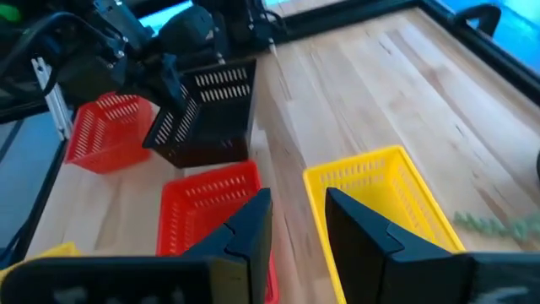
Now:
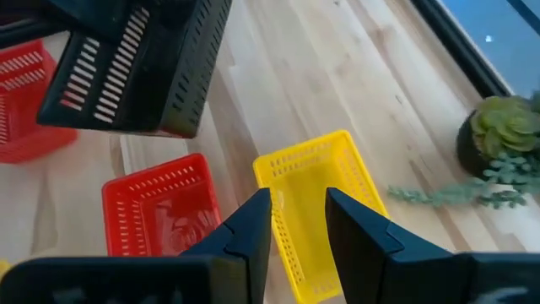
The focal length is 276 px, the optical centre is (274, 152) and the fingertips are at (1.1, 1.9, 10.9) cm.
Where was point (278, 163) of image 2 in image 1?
[329, 178]
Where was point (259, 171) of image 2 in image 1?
[309, 182]
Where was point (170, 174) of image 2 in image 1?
[223, 182]
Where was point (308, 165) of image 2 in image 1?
[361, 185]
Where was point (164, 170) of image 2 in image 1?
[219, 176]
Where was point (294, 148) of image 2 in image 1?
[343, 161]
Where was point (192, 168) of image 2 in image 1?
[244, 178]
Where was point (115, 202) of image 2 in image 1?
[170, 206]
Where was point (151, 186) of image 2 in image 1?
[205, 193]
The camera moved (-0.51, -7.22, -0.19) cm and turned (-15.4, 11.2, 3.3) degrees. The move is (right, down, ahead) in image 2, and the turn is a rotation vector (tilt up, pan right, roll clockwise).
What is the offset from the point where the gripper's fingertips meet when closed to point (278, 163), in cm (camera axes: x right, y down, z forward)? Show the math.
Same point in image 1: (329, 178)
Lens distortion: small
Without the rotation = (329, 178) rotated by (15.4, -11.2, -3.3) degrees = (274, 102)
Parallax in y = 102 - 163 = -61 px
Pixels from centre = 102 - 152 = -50 px
Depth = (focal length · move down - pixels from centre · move ahead) / parallax = (276 · (-7.22) - (-50) · (-0.19)) / (-61) = (-1992.72 - 9.5) / (-61) = -2002.22 / (-61) = 32.8 cm
Right of the camera = (x - centre x) · depth / focal length = (278 - 274) · 32.8 / 276 = 0.5 cm
Down from the camera = (y - centre y) · depth / focal length = (163 - 152) · 32.8 / 276 = 1.3 cm
From the fingertips = (right, down, depth) - fingertips = (0.5, 1.3, 32.8) - (1.1, 1.9, 10.9) = (-0.6, -0.6, 21.9) cm
Between the fingers? no
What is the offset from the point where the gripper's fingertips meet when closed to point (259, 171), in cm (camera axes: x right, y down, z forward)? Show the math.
Same point in image 1: (309, 182)
Lens distortion: small
Without the rotation = (309, 182) rotated by (15.4, -11.2, -3.3) degrees = (254, 107)
Parallax in y = 107 - 171 = -64 px
Pixels from centre = 107 - 152 = -45 px
Depth = (focal length · move down - pixels from centre · move ahead) / parallax = (276 · (-7.22) - (-45) · (-0.19)) / (-64) = (-1992.72 - 8.55) / (-64) = -2001.27 / (-64) = 31.3 cm
Right of the camera = (x - centre x) · depth / focal length = (259 - 274) · 31.3 / 276 = -1.7 cm
Down from the camera = (y - centre y) · depth / focal length = (171 - 152) · 31.3 / 276 = 2.2 cm
From the fingertips = (right, down, depth) - fingertips = (-1.7, 2.2, 31.3) - (1.1, 1.9, 10.9) = (-2.8, 0.3, 20.4) cm
Between the fingers? no
